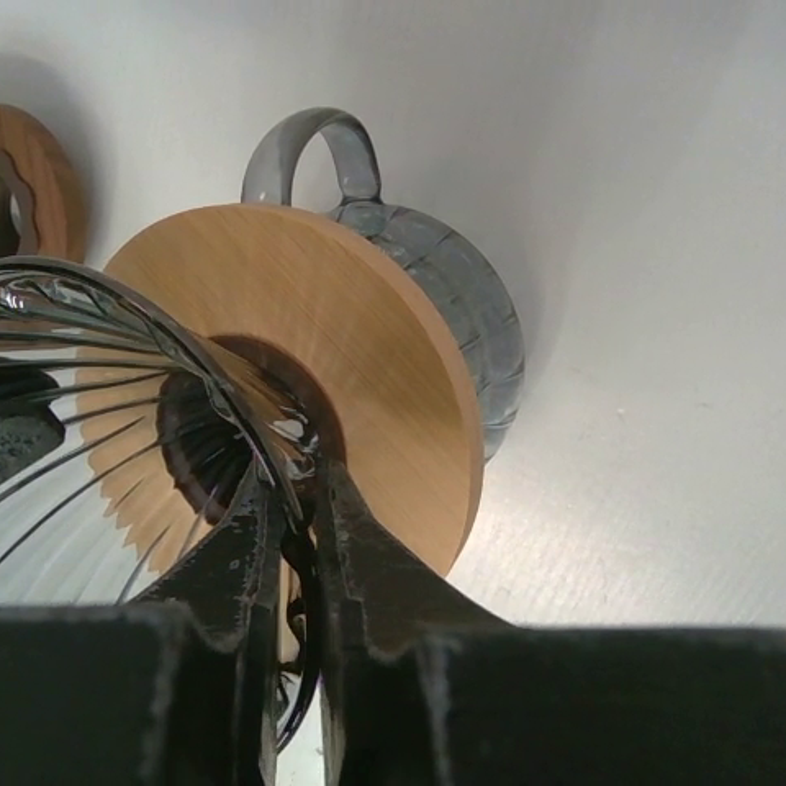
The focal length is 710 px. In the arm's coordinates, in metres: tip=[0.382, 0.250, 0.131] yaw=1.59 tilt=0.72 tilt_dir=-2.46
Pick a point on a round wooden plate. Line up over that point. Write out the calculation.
Round wooden plate: pixel (256, 271)
Going straight down, the gripper lands at: (475, 334)
Gap right in the picture ≈ -0.021 m
Gap up in the picture ≈ 0.038 m
Picture right, in the arm's axes = (cos(yaw), sin(yaw)) = (cos(1.59), sin(1.59)) = (-0.019, 1.000)
Picture up, in the arm's axes = (-sin(yaw), cos(yaw)) = (-1.000, -0.019)
Move = gap right * picture right + gap up * picture up = -0.021 * (-0.019, 1.000) + 0.038 * (-1.000, -0.019) = (-0.038, -0.022) m
Goal = tip + move = (0.382, 0.250) + (-0.038, -0.022) = (0.344, 0.228) m
Distance to move = sqrt((-0.038)^2 + (-0.022)^2) = 0.044 m
Already lined up (within 0.02 m)? 0.044 >= 0.02, so no
